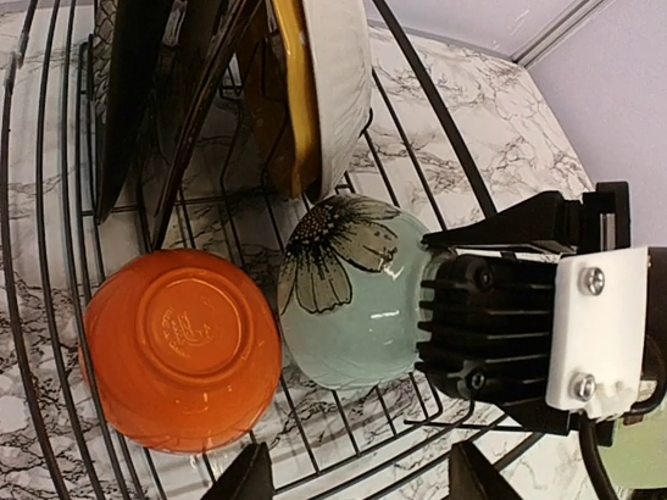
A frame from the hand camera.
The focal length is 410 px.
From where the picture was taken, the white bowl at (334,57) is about 17.4 centimeters away.
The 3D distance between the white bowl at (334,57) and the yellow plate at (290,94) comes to 2.7 centimeters.
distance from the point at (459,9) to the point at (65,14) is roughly 52.9 centimeters
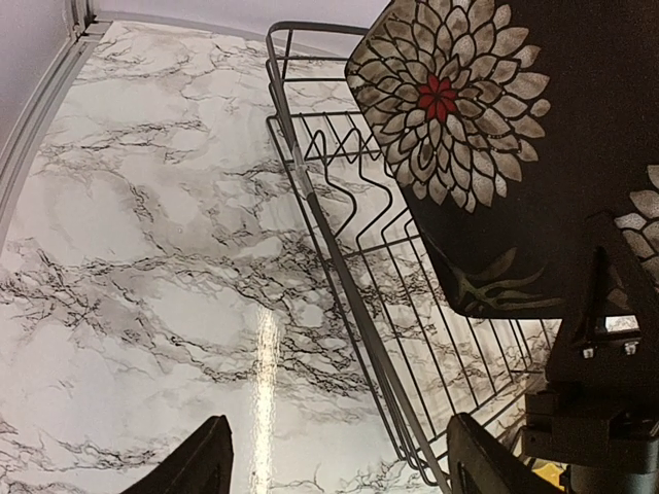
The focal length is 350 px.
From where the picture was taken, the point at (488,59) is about 14.6 centimeters away.
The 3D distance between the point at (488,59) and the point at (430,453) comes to 23.0 centimeters.
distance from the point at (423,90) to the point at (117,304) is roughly 27.4 centimeters
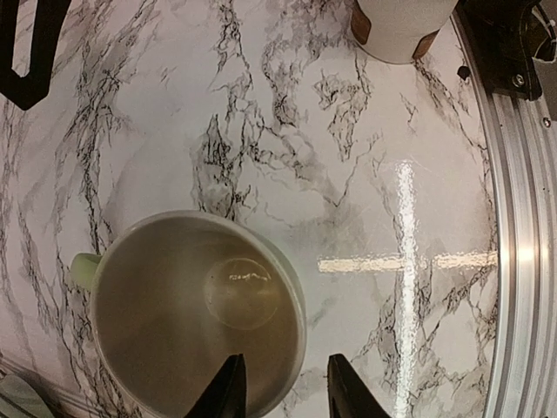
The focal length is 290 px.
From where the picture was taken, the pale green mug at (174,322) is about 14.1 centimeters away.
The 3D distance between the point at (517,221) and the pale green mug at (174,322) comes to 25.0 centimeters.
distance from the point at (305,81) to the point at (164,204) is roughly 13.9 centimeters
